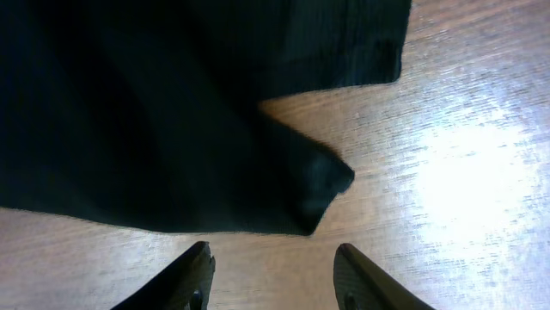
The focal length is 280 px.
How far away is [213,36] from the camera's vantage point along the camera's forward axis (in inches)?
3.49

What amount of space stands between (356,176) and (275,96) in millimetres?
45

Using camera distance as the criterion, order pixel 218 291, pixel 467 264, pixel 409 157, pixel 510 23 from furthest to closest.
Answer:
pixel 218 291, pixel 467 264, pixel 409 157, pixel 510 23

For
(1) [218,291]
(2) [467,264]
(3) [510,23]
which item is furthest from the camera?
(1) [218,291]

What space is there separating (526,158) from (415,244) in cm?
5.4

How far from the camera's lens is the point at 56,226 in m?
0.139

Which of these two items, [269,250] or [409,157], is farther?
[269,250]

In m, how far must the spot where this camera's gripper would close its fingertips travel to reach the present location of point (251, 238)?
0.038

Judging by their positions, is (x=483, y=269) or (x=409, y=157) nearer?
(x=409, y=157)

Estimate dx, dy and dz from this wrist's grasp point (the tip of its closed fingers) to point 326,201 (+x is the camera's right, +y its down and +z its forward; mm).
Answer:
(22, -15, 19)

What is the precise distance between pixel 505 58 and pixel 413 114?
31mm

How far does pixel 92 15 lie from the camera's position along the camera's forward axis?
86 millimetres

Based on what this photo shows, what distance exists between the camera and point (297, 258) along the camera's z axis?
0.134 metres

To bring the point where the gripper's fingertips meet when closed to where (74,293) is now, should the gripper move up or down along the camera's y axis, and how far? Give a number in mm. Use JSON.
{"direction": "down", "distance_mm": 47}

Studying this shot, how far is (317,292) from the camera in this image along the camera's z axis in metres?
0.143

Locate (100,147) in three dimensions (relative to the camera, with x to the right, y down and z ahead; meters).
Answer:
(-0.064, -0.002, 0.102)

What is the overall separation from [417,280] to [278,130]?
0.335ft

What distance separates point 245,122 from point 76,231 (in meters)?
0.110

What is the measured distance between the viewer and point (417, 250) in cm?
12.5

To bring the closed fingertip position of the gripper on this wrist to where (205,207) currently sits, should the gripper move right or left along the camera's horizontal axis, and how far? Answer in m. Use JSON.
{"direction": "left", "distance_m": 0.026}

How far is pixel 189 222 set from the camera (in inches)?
4.47

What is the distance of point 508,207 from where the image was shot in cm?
11.1

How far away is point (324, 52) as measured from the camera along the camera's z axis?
8.8 centimetres

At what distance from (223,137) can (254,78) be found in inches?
0.91

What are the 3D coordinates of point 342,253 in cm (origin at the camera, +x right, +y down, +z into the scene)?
(2.1, 3.0, 8.5)

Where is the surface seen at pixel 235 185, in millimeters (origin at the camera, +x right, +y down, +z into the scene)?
(-14, 12, 106)

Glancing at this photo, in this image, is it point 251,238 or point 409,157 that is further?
point 251,238
